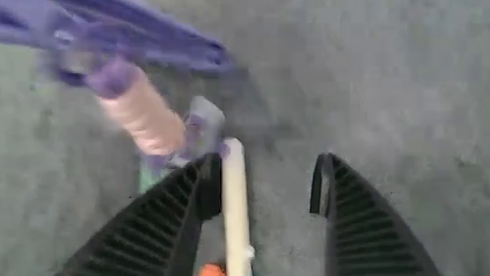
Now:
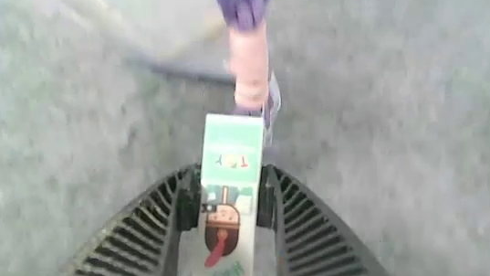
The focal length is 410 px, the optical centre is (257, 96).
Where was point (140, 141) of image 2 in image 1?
[54, 116]
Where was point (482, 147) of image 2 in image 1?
[402, 41]
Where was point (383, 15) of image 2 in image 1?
out of view
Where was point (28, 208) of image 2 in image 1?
out of view
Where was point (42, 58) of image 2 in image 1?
out of view
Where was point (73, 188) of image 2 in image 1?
out of view
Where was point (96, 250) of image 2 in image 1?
on the gripper
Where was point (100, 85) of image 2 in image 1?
out of view
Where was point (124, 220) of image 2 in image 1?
on the gripper
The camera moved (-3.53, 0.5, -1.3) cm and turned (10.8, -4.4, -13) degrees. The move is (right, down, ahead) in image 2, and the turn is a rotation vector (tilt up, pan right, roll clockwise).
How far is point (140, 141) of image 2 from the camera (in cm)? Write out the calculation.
Match in image 1: (54, 116)
Lens distortion: small
Corrected for the turn = (54, 116) rotated by (-10.8, 4.4, 13) degrees = (81, 150)
Parallax in x = 81 − 140 = -59 px
Pixels from centre = 81 − 257 = -176 px
Depth = (focal length × move right − pixels from centre × move ahead) / parallax = (410 × (-3.53) − (-176) × (-1.3)) / (-59) = (-1447.3 − 228.8) / (-59) = -1676.1 / (-59) = 28.4 cm
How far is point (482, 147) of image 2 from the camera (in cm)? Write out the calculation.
Match in image 1: (402, 41)
Lens distortion: small
Corrected for the turn = (402, 41) rotated by (-10.8, 4.4, 13) degrees = (438, 156)
Parallax in x = 438 − 482 = -44 px
Pixels from centre = 438 − 257 = 181 px
Depth = (focal length × move right − pixels from centre × move ahead) / parallax = (410 × (-3.53) − 181 × (-1.3)) / (-44) = (-1447.3 − (-235.3)) / (-44) = -1212 / (-44) = 27.5 cm
